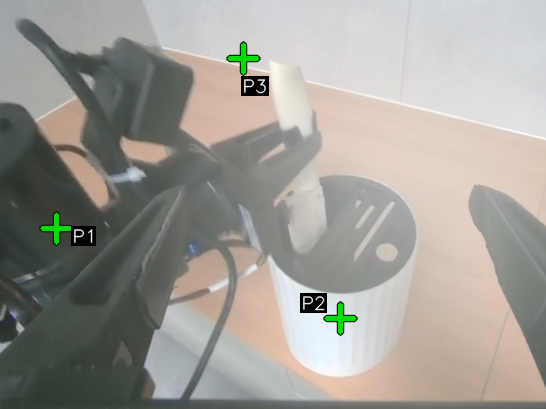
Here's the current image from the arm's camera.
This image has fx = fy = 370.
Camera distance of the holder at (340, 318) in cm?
35.1 cm
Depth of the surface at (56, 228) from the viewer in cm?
23.1 cm
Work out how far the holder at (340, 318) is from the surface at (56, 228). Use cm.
24.7 cm
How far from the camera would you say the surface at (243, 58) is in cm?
99.7 cm
